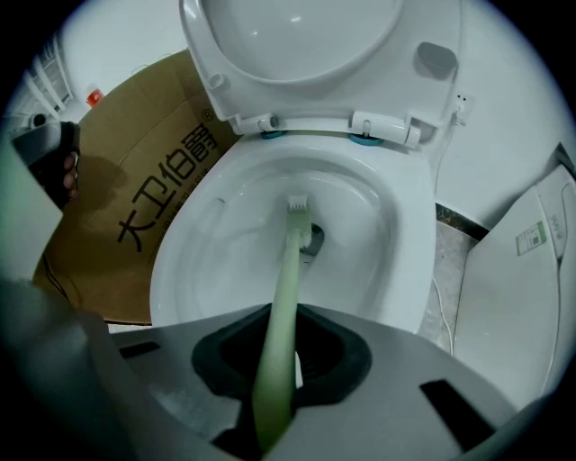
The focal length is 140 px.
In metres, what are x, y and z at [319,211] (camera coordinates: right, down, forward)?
(0.068, -0.050, 0.279)

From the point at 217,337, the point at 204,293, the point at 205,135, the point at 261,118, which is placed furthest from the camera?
the point at 205,135

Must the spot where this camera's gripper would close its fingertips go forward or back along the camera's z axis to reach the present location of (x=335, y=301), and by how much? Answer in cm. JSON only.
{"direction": "forward", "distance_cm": 11.2}

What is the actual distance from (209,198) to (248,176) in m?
0.085

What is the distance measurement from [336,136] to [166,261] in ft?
1.065

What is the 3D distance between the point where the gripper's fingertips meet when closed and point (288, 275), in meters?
0.021

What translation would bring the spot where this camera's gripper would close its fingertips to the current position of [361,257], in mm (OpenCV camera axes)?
(129, -15, 98)

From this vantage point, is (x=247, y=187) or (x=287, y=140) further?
(x=247, y=187)

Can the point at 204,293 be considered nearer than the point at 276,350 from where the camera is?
No

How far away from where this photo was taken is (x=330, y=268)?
26.0 cm

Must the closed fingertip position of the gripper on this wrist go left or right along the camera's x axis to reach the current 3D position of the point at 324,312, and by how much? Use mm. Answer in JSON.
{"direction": "right", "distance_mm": 33}

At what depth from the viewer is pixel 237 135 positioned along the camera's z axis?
33.0 cm

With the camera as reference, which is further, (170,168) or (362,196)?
(170,168)

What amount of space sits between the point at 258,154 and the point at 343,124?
144mm

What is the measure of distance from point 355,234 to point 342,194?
7.4cm

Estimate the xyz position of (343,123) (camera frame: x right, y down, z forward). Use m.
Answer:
(0.078, -0.153, 0.149)

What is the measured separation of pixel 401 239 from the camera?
0.102 meters

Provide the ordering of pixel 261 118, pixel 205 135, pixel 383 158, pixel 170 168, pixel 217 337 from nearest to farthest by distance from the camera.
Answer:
pixel 217 337 < pixel 383 158 < pixel 261 118 < pixel 170 168 < pixel 205 135

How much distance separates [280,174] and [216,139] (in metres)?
0.219

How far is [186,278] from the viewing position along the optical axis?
7.66 inches

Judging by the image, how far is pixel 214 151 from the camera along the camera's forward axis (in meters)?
0.302

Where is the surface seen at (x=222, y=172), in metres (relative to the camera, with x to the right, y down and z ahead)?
(-0.116, -0.113, 0.220)

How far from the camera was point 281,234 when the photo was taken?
1.075ft

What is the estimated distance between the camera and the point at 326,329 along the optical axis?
0.064 metres

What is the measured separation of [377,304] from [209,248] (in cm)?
27.1

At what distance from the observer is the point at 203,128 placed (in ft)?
0.828

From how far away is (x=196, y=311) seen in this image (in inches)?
7.04
